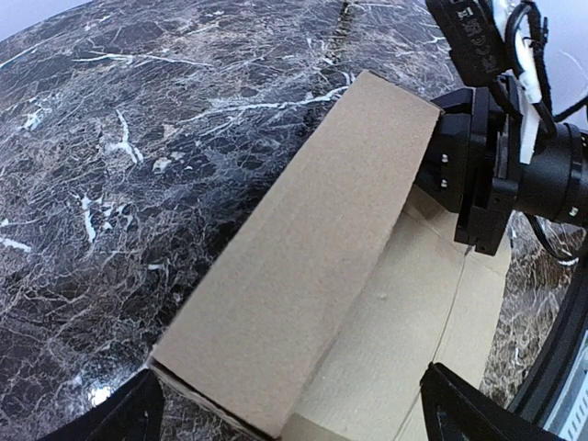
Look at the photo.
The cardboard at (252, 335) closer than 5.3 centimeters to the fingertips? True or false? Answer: true
